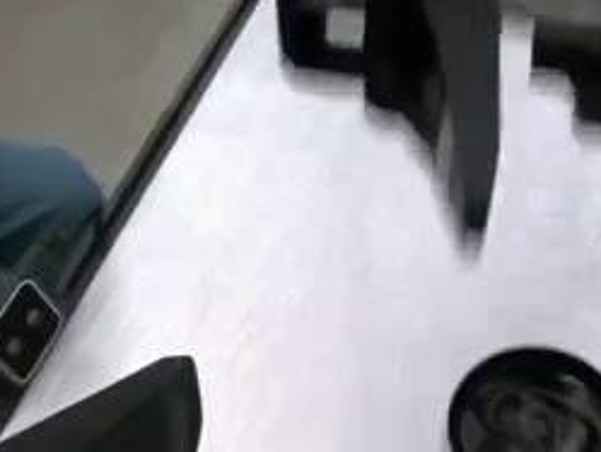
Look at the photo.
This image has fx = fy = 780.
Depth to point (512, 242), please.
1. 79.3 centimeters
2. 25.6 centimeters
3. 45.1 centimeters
3.
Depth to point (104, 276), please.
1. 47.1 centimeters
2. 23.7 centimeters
1.
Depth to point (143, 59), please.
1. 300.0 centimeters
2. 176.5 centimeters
2.
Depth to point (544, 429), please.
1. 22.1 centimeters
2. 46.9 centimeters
1.
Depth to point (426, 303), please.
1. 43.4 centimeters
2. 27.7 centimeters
1.
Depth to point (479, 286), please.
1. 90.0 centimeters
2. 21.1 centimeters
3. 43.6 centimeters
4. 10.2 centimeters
3.
